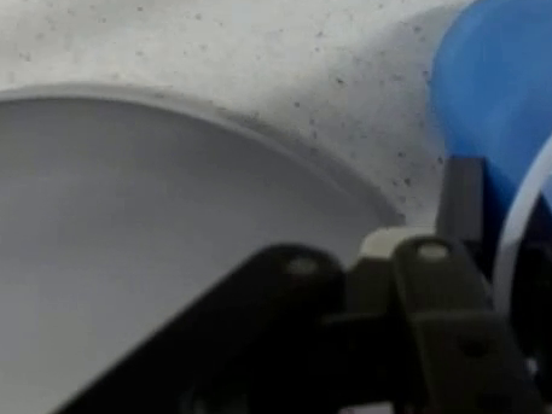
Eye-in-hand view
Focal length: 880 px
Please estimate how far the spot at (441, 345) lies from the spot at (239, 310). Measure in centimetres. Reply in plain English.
The distance is about 2.8 cm.

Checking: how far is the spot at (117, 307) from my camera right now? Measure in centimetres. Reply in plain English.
About 32.9 cm from the camera.

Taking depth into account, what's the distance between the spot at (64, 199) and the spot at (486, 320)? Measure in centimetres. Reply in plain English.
approx 22.9 cm

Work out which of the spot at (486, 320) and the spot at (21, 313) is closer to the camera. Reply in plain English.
The spot at (486, 320) sits closer.

